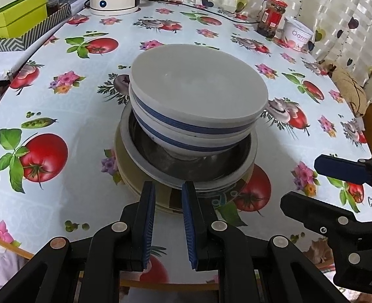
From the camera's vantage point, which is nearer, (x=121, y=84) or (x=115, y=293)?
(x=115, y=293)

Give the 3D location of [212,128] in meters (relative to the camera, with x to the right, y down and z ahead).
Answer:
(0.016, -0.014, 0.120)

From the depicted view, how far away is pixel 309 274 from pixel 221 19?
26.26 inches

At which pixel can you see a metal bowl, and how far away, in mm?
(194,166), 173 mm

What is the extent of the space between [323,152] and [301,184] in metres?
0.101

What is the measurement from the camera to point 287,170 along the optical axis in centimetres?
25.5

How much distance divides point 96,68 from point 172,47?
0.187m

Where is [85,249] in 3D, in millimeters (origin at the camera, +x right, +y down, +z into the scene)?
(-40, 41, 69)

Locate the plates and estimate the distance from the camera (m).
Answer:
(168,199), 0.168 m

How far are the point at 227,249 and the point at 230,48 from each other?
445mm

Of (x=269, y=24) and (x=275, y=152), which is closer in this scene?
(x=275, y=152)

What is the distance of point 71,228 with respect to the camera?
0.534 ft

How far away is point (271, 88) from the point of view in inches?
14.03

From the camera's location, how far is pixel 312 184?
0.825ft

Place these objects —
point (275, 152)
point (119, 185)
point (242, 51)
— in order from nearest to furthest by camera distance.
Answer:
point (119, 185)
point (275, 152)
point (242, 51)

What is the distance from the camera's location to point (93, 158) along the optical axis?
20.8 cm

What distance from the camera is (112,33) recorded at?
0.361 metres

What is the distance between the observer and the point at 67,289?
2.04 inches

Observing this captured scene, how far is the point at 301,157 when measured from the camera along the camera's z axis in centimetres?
27.4
